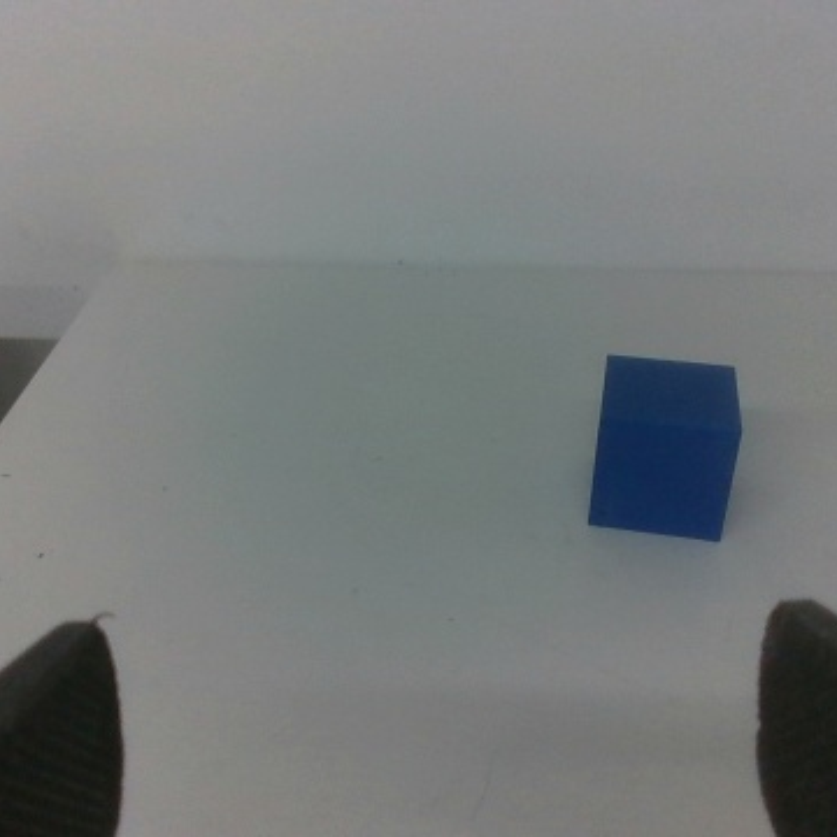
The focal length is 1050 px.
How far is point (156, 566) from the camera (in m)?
0.39
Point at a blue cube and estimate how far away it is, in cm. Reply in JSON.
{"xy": [670, 403], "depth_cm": 38.9}
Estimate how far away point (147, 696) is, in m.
0.34
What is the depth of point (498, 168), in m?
0.59
